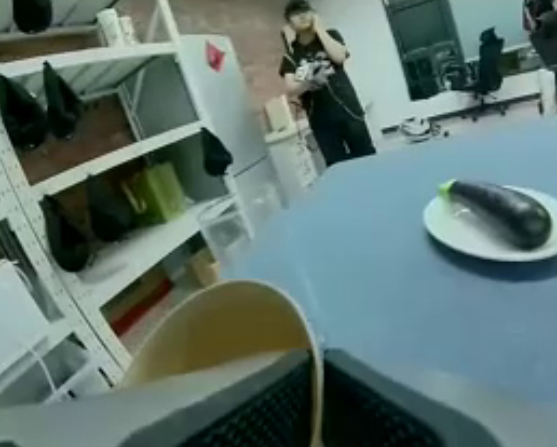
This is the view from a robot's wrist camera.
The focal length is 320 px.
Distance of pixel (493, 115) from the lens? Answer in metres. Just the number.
3.48
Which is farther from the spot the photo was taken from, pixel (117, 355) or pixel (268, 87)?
pixel (268, 87)
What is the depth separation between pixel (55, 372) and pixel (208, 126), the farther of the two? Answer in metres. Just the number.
0.39
